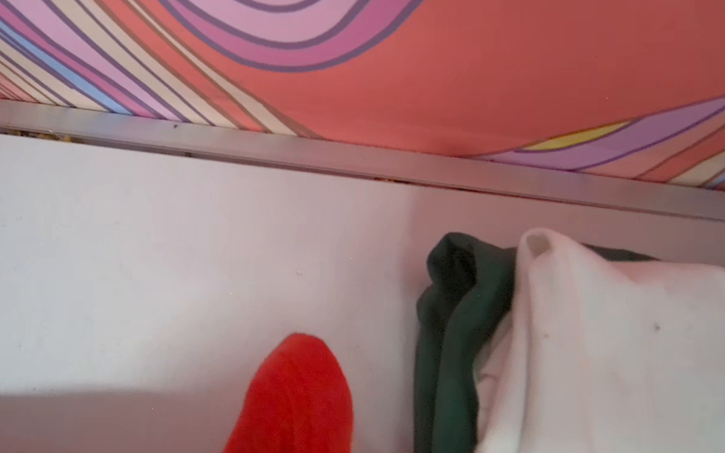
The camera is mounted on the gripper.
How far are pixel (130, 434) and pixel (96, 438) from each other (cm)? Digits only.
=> 1.7
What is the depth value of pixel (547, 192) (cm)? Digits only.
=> 31.0
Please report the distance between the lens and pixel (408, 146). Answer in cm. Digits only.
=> 29.9
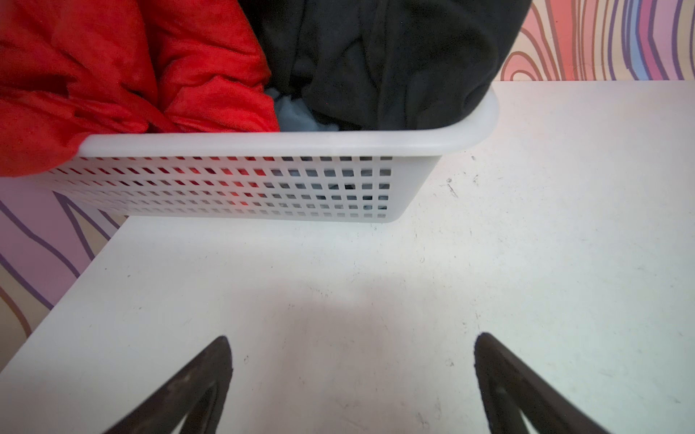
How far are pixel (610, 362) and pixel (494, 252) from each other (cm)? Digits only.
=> 8.0
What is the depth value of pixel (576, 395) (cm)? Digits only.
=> 13.2
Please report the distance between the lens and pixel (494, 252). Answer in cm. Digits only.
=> 18.7
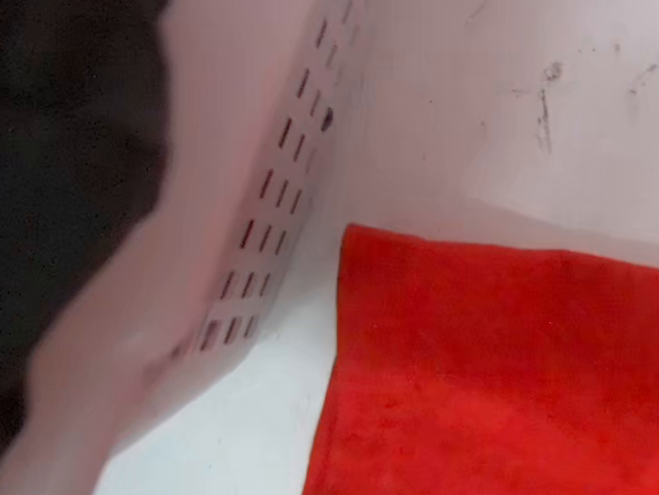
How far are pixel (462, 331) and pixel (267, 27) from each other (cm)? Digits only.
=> 10.9
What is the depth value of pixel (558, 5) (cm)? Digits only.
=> 17.0
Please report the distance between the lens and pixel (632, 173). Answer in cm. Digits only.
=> 15.5
